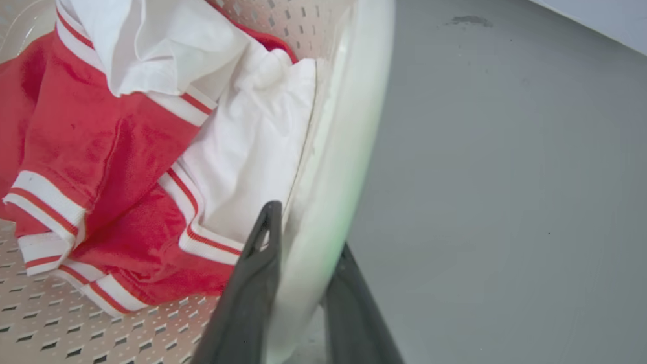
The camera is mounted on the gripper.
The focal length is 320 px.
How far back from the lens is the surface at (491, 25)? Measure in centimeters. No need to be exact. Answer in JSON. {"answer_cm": 38}
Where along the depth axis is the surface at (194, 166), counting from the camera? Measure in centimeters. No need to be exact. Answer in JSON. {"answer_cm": 18}
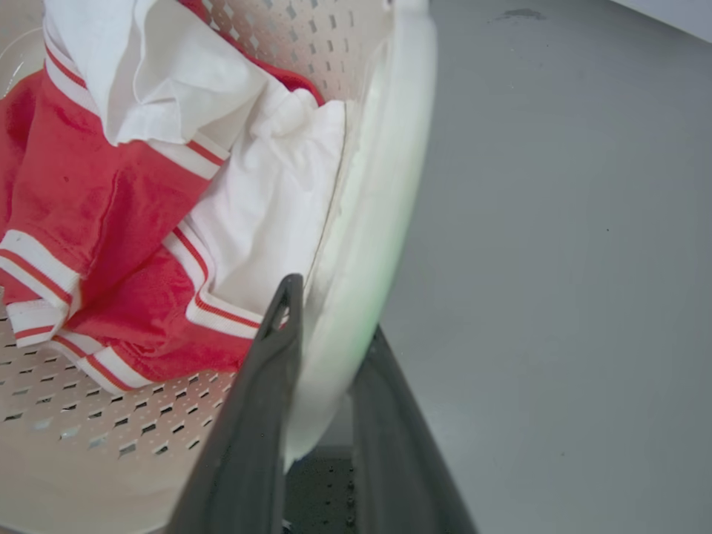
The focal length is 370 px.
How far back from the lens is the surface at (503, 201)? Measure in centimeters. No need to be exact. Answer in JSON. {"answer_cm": 37}
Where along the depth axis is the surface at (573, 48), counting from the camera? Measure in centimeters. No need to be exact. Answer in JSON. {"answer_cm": 37}
